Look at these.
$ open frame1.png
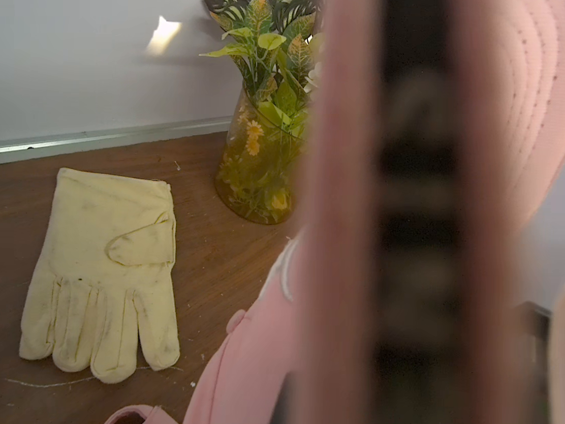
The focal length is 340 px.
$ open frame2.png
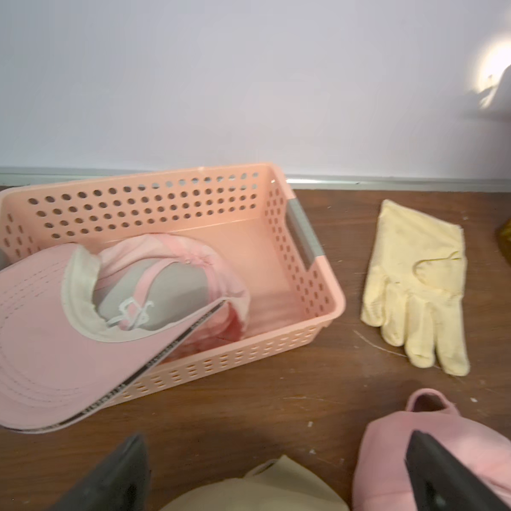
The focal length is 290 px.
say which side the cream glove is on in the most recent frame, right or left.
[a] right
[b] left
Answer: [a] right
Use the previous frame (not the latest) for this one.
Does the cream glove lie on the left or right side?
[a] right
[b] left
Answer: [b] left
